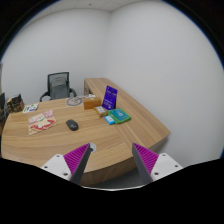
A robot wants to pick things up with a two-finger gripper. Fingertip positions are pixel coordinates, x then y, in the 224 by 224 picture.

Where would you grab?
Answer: [[70, 130], [78, 124]]

